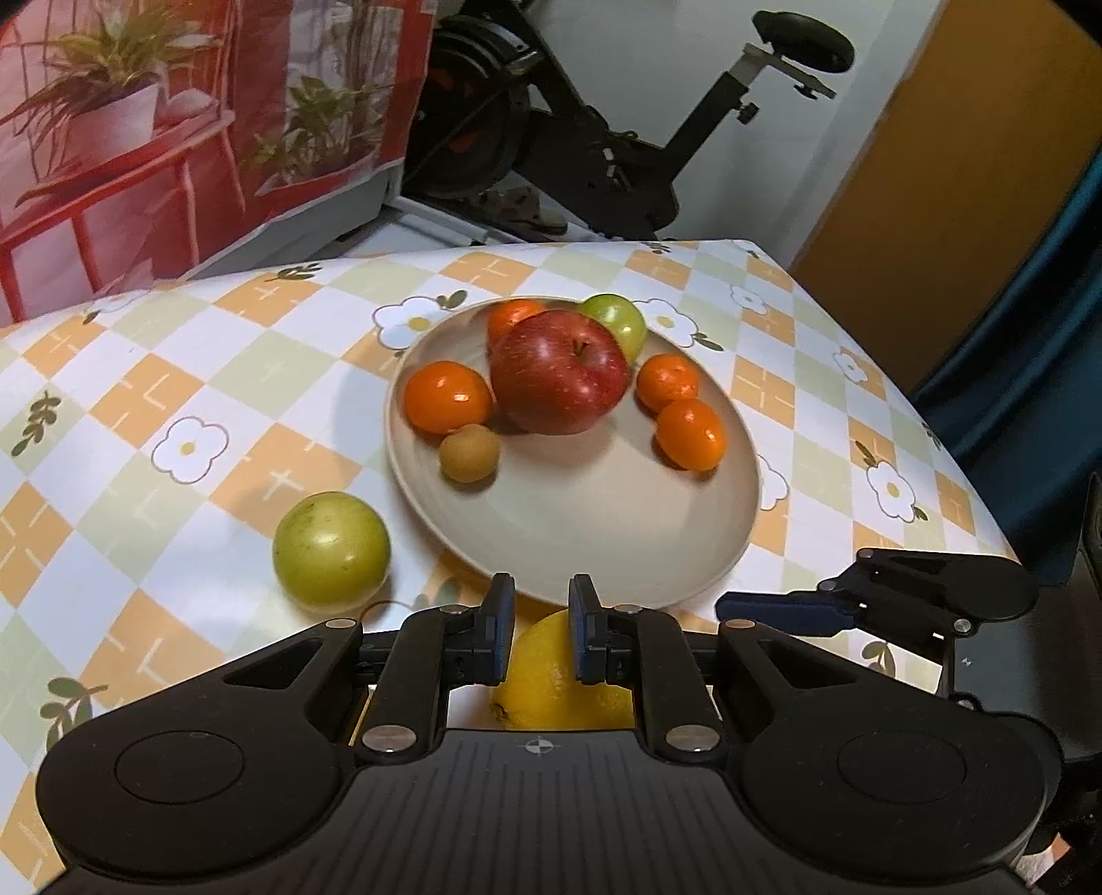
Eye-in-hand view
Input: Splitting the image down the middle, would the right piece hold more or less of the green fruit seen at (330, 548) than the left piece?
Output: Less
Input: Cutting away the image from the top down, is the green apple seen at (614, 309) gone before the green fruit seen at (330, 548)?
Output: Yes
